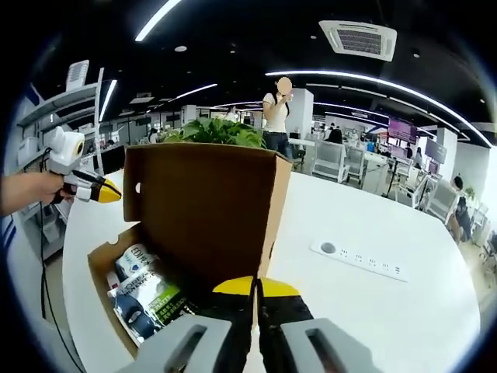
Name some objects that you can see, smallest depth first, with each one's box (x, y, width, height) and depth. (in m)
1. white power strip: [310, 240, 98, 42]; 0.295 m
2. green potted plant: [159, 118, 107, 30]; 0.435 m
3. white office chair: [312, 141, 37, 42]; 2.089 m
4. white office chair: [346, 147, 19, 38]; 2.358 m

